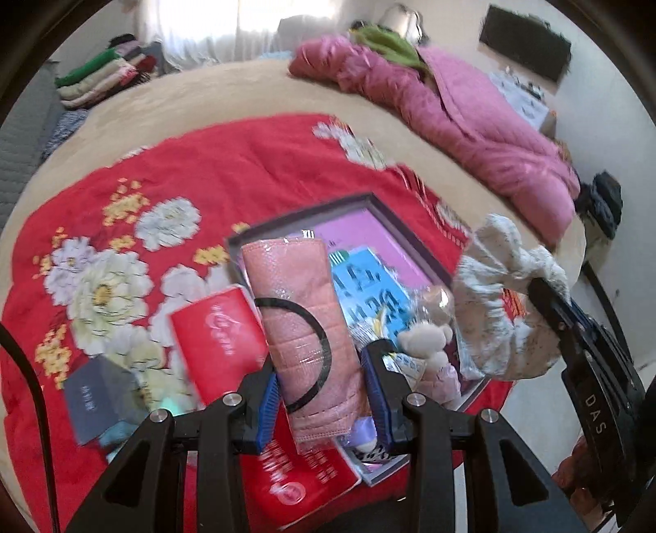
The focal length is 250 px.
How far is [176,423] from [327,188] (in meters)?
0.384

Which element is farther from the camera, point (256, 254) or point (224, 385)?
point (224, 385)

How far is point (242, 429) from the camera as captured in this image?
0.215 ft

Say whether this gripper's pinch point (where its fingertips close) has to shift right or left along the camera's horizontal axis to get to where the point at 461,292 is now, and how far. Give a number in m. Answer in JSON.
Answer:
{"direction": "right", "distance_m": 0.084}

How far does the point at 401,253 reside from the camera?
337 millimetres

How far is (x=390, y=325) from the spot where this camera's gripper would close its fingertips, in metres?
0.165

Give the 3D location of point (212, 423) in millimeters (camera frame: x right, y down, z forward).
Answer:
(-34, 41, 62)

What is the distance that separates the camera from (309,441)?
3.62 inches

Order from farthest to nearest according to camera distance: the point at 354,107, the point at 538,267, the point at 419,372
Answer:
the point at 354,107, the point at 419,372, the point at 538,267

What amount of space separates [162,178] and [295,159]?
250mm

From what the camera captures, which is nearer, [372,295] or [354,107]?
[372,295]

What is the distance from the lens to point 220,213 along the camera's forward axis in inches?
13.24

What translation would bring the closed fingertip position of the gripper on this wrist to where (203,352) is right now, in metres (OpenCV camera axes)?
(-0.084, 0.011, 0.026)

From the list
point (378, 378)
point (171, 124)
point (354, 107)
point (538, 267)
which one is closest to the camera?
point (378, 378)

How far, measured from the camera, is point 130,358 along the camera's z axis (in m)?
0.213

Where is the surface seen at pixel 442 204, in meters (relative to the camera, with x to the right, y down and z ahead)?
(0.207, -0.146, 0.397)

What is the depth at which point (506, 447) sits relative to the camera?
47 mm

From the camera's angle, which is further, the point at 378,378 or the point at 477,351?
the point at 477,351

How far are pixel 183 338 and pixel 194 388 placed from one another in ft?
0.121

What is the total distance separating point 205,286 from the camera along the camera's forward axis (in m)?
0.269

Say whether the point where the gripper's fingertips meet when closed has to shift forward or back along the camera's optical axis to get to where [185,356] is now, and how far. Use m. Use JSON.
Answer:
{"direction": "forward", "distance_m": 0.022}

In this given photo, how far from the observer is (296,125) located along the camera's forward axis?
48.5cm

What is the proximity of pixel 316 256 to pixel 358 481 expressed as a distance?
152mm

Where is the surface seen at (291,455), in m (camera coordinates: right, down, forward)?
(-0.022, 0.108, 0.134)

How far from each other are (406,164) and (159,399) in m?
0.597

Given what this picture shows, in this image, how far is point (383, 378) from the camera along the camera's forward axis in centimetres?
8.8

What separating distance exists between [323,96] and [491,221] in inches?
32.28
